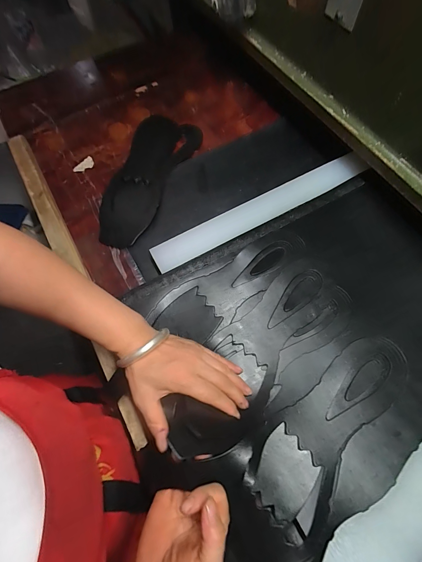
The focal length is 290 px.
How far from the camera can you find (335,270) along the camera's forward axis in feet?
1.40

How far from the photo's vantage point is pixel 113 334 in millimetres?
325

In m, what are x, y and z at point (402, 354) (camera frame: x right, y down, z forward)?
(0.249, 0.095, 0.375)

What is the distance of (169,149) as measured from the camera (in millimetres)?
580

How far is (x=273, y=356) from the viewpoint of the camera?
379mm

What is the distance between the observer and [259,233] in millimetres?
462

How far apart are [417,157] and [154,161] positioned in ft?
1.45

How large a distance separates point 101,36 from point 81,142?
1.780 feet

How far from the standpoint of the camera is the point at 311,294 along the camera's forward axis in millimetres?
413

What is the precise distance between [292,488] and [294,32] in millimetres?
695

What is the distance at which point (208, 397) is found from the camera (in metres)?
0.30

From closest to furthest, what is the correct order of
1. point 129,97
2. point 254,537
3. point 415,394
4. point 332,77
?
point 254,537 < point 415,394 < point 332,77 < point 129,97

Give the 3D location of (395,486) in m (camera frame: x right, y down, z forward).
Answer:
(0.203, 0.226, 0.317)

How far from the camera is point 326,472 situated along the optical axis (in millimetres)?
325

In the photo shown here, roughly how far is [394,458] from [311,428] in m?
0.09

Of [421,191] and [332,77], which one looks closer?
[421,191]

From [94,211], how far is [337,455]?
20.81 inches

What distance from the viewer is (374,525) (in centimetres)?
30.4

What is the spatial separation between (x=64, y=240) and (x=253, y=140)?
1.340 ft

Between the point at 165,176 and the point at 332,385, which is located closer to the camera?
the point at 332,385

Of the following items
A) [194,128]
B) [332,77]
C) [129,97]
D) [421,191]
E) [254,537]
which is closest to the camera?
[254,537]

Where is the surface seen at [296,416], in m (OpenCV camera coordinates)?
(0.104, 0.164, 0.348)

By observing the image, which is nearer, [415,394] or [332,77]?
[415,394]
